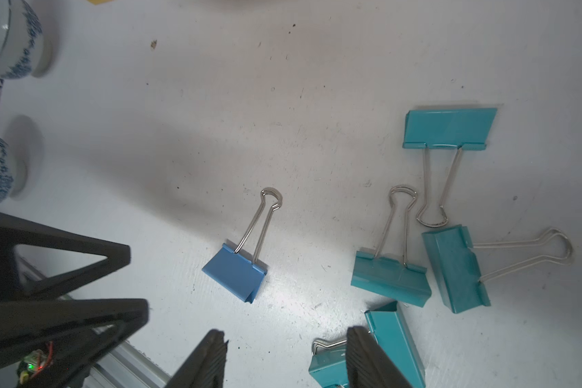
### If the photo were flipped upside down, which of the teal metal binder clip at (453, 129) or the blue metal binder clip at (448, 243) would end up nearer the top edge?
The blue metal binder clip

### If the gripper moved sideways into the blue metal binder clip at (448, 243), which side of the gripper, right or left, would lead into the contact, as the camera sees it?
Right

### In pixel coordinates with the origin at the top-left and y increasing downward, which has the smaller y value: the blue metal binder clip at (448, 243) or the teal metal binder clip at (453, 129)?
The teal metal binder clip

